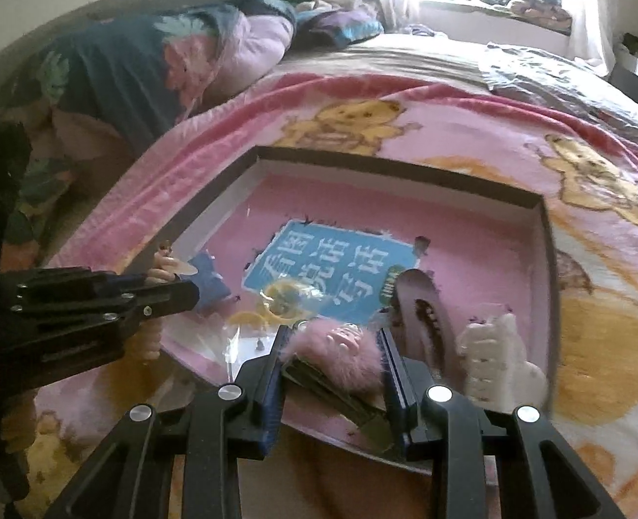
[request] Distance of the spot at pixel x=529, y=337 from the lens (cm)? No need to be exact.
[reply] 16 centimeters
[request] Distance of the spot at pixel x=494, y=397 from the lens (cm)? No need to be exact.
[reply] 11 centimeters
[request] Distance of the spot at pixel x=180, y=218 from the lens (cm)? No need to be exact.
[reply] 25 centimeters
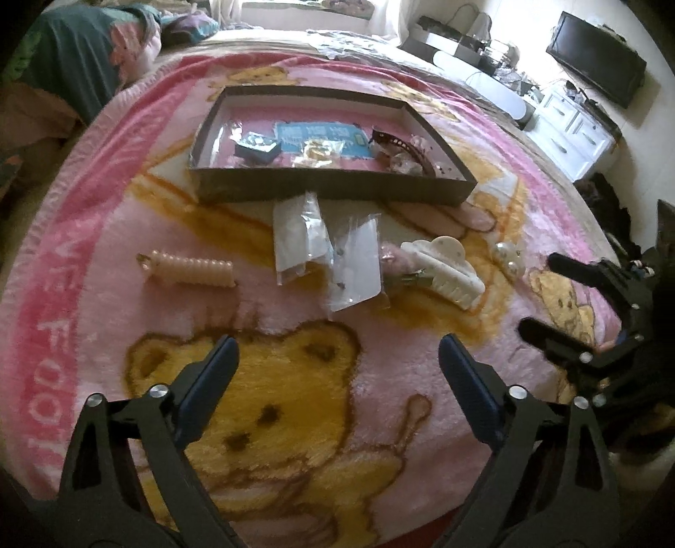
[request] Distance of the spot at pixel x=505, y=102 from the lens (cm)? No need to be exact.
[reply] 123 centimeters
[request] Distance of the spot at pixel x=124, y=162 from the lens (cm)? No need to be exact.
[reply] 22 centimeters
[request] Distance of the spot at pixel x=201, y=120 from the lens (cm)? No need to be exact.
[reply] 29 centimeters
